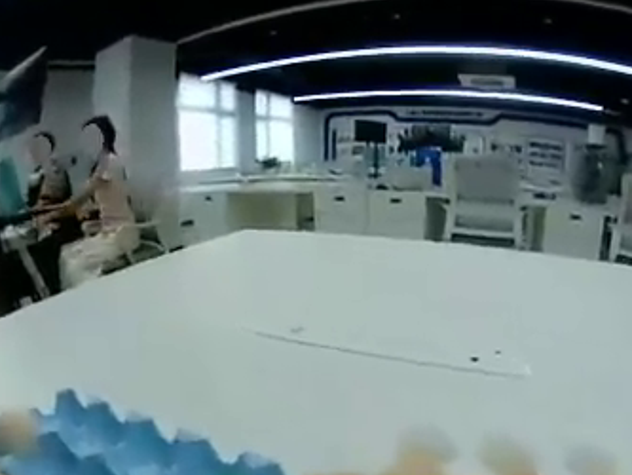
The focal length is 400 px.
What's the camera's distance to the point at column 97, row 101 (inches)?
Approximately 152.8 inches

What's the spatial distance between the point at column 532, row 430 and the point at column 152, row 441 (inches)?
Approximately 10.8 inches

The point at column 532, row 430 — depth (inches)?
Approximately 9.6 inches

